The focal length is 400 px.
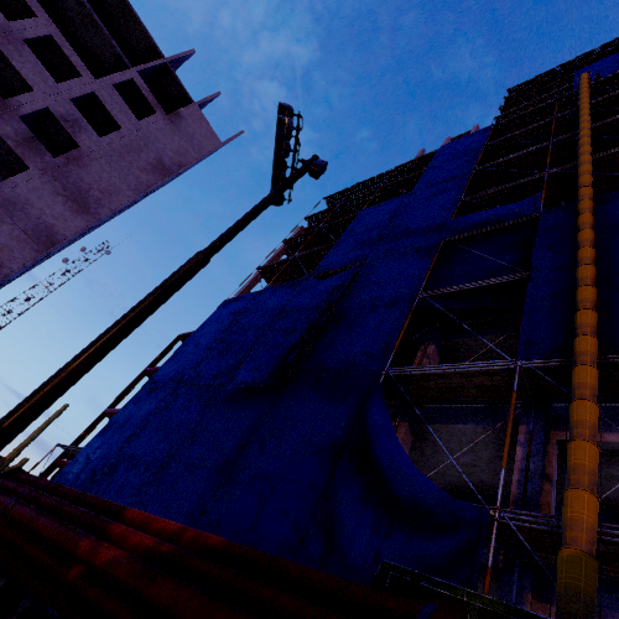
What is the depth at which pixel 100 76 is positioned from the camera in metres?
36.6

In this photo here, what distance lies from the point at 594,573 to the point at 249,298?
22.2 metres

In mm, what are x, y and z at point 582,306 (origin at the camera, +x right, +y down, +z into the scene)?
(6613, -68, 9097)

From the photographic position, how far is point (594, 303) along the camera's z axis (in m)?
9.13

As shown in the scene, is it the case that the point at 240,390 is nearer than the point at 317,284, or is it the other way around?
the point at 240,390

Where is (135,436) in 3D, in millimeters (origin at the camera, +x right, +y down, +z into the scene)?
(-7709, 5717, 18199)

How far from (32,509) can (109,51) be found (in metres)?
40.7

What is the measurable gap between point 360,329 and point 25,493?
11.9 m

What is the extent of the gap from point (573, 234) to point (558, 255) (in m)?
1.18

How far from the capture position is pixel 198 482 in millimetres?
12904

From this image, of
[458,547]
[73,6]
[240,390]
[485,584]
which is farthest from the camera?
[73,6]

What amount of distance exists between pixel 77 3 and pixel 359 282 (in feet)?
110

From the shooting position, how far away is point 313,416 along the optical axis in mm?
12348

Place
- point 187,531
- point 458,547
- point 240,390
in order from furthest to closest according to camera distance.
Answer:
point 240,390, point 458,547, point 187,531

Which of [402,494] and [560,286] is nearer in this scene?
[402,494]

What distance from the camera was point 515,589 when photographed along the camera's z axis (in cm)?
722

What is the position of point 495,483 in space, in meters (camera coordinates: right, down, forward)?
(6.28, 5.85, 12.66)

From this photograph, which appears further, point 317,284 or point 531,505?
point 317,284

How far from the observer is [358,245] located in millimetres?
22489

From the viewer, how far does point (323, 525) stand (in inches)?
355

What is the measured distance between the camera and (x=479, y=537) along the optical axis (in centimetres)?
685

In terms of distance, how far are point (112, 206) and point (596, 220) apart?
31.1m

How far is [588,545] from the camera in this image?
4.94m
